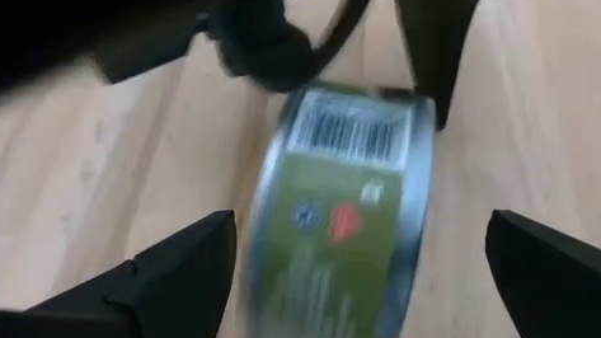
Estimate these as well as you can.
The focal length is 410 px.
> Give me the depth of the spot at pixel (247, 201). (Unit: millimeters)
179mm
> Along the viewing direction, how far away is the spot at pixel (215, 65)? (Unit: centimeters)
21.7cm
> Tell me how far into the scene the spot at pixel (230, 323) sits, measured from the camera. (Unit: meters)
0.156m
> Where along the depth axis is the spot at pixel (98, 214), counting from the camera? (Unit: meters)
0.181m
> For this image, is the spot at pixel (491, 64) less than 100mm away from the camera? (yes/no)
no
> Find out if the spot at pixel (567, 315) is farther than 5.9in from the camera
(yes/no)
no
